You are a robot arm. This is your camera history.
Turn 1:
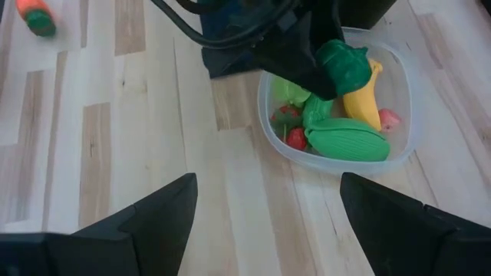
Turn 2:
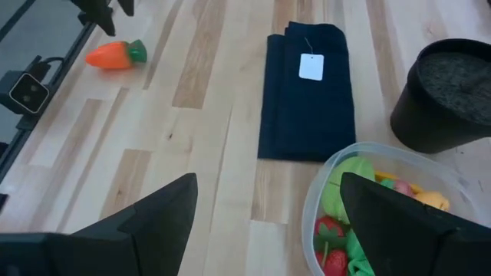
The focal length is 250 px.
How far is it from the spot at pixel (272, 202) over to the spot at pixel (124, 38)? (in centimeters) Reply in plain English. The distance from the spot at pixel (272, 202) to the spot at pixel (124, 38) is 38.0 cm.
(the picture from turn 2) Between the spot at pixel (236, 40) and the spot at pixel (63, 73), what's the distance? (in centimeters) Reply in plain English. The Euclidean distance from the spot at pixel (236, 40) to the spot at pixel (63, 73) measures 28.8 cm.
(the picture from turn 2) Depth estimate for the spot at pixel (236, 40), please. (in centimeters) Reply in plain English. The range from the camera to the spot at pixel (236, 40) is 43.0 cm.
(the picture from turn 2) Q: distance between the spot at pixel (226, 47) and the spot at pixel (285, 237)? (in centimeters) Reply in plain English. The spot at pixel (226, 47) and the spot at pixel (285, 237) sit about 31.0 cm from each other.
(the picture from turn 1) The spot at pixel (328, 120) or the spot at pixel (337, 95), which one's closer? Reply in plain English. Between the spot at pixel (337, 95) and the spot at pixel (328, 120), the one more in the foreground is the spot at pixel (337, 95).
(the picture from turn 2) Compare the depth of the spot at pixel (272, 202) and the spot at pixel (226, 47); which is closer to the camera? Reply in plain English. When the spot at pixel (272, 202) and the spot at pixel (226, 47) are compared by distance to the camera, the closer is the spot at pixel (272, 202).
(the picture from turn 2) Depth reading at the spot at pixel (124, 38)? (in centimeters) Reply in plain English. The depth of the spot at pixel (124, 38) is 43.6 cm.
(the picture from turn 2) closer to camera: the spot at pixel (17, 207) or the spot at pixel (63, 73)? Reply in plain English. Between the spot at pixel (17, 207) and the spot at pixel (63, 73), the one that comes first in depth is the spot at pixel (17, 207).
